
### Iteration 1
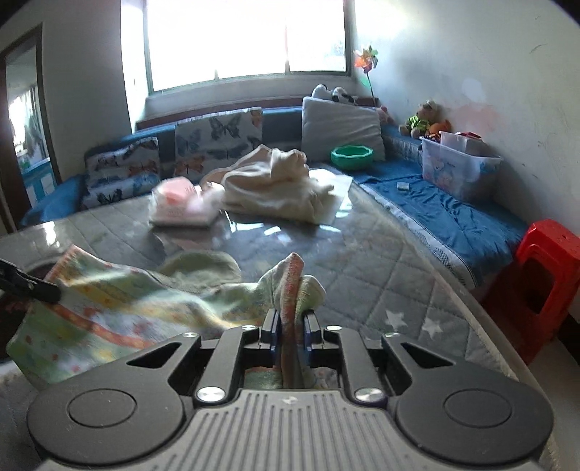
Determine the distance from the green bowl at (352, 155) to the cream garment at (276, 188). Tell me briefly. About 1.4 meters, straight-line.

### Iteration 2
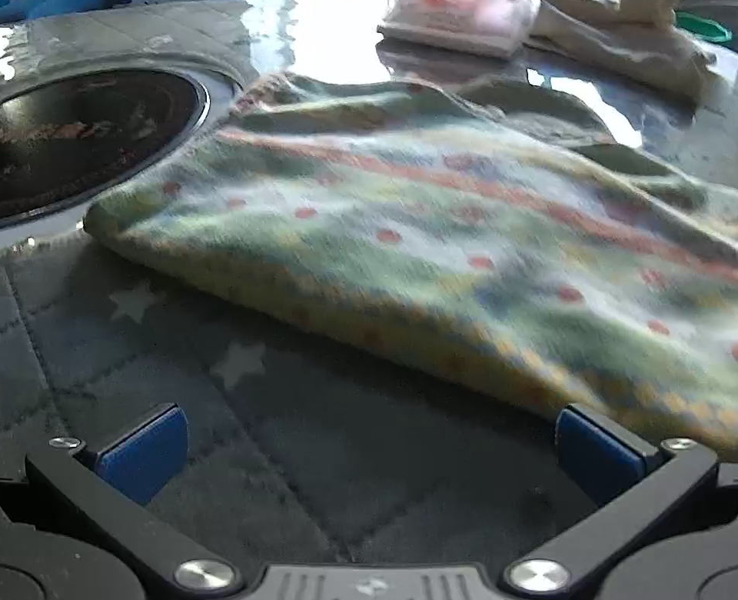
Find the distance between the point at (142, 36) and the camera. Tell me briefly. Approximately 0.5 meters.
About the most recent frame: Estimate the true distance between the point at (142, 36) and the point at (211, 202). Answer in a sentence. They're about 0.4 meters apart.
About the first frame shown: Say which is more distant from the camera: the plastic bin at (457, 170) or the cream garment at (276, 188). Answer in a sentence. The plastic bin lies farther out.
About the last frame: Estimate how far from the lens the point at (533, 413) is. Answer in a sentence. I'd say 0.2 meters.
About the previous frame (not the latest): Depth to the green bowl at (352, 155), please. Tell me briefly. Looks like 1.6 meters.
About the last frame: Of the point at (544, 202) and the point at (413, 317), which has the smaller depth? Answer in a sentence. It's the point at (413, 317).
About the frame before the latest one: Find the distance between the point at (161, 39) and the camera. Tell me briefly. 1.8 meters or so.
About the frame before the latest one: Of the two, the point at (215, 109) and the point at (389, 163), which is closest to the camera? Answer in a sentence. That's the point at (389, 163).
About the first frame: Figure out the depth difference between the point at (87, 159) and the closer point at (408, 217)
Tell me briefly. by 0.5 meters
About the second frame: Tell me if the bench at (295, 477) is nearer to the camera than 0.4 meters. Yes.
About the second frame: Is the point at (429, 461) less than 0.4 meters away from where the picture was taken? Yes.
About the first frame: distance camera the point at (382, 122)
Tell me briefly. Depth: 1.9 meters.
